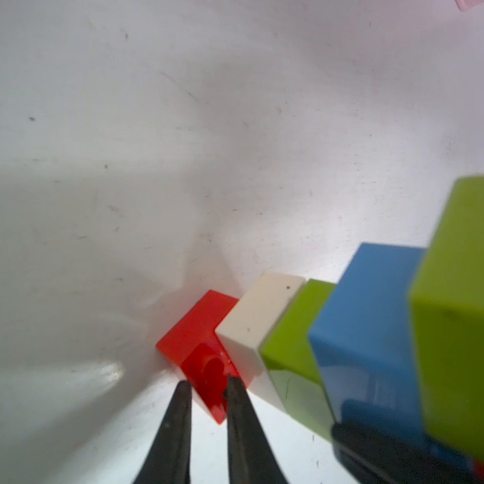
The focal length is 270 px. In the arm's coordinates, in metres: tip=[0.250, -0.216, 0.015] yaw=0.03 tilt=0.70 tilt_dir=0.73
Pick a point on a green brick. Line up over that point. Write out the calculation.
Green brick: at (285, 351)
Spot straight below the gripper: (211, 391)
Gap right in the image ~ 0.012 m
Gap up in the image ~ 0.019 m
Image right, in the arm's axes = (cos(yaw), sin(yaw)) = (cos(0.03), sin(0.03)) = (1.000, 0.030)
Image up, in the arm's axes = (-sin(yaw), cos(yaw)) = (-0.030, 1.000)
Move = gap right * image right + gap up * image up = 0.012 * (1.000, 0.030) + 0.019 * (-0.030, 1.000) = (0.011, 0.019) m
New position = tip + move = (0.250, -0.216) + (0.011, 0.019) = (0.261, -0.197) m
Distance to move = sqrt(0.011**2 + 0.019**2) = 0.022 m
Lined up already (within 0.02 m)? 0.022 >= 0.02, so no
